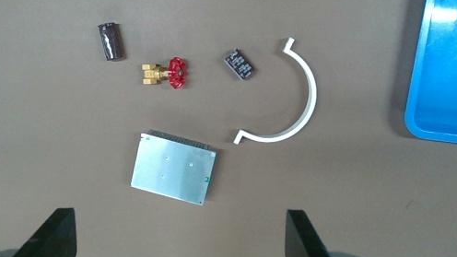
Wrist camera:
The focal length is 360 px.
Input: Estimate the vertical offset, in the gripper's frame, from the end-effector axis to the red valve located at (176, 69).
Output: up by 6.5 cm
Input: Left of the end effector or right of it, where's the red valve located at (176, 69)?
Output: left
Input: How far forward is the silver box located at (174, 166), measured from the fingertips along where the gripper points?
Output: 43.3 cm
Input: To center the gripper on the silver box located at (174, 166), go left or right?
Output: left
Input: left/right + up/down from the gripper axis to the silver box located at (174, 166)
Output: left by 3.8 cm and down by 9.8 cm
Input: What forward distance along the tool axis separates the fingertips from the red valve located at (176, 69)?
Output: 42.4 cm
